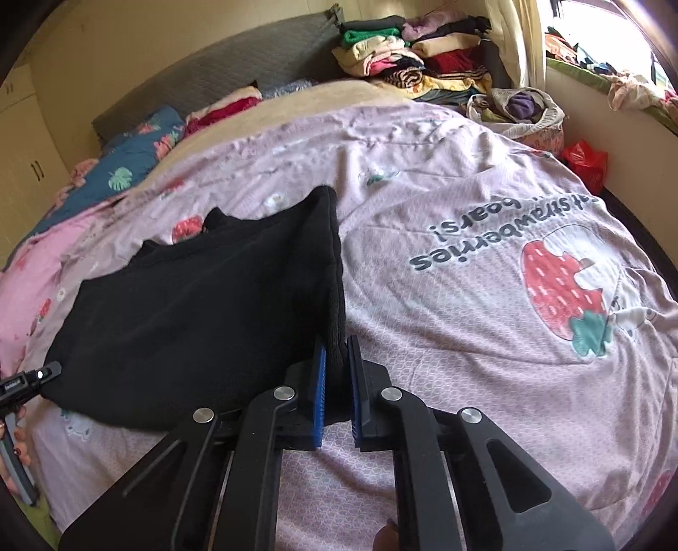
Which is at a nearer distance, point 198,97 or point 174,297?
point 174,297

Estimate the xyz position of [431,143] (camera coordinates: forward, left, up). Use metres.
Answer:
(0.363, -0.153, 0.219)

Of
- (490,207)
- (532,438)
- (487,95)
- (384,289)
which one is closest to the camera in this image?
(532,438)

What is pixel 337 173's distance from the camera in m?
0.337

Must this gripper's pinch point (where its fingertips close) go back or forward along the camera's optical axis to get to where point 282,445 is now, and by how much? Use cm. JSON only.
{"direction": "back", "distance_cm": 6.7}

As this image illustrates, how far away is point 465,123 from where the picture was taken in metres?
0.414

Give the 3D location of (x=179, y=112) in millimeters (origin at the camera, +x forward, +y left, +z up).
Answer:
(1374, 1162, 1227)

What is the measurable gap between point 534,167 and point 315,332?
1.242 ft

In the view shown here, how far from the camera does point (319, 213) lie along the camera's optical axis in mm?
220

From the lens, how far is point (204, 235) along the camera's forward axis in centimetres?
27.5

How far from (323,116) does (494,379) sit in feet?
1.940

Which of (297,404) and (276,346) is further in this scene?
(276,346)

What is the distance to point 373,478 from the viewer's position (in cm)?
10.6

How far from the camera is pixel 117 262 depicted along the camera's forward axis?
33.7cm

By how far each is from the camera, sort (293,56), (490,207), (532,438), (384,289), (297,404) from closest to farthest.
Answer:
(297,404), (532,438), (384,289), (490,207), (293,56)

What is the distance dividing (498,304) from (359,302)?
0.103 meters

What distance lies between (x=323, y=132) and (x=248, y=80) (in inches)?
60.23

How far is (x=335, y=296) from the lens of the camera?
0.153 meters

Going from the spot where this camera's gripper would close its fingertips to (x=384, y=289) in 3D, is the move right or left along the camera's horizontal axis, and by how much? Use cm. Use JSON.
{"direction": "right", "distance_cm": 3.4}

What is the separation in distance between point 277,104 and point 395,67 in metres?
0.688

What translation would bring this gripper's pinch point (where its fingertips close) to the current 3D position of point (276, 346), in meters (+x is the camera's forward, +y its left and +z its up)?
(0.028, 0.039, -0.007)

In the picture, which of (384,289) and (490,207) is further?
(490,207)

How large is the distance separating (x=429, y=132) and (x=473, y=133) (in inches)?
3.32

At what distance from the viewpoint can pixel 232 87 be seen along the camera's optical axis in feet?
4.499

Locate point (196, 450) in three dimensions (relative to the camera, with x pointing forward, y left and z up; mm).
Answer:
(49, 36, -44)

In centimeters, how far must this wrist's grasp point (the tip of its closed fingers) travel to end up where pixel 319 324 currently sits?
2.7

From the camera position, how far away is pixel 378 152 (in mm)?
374
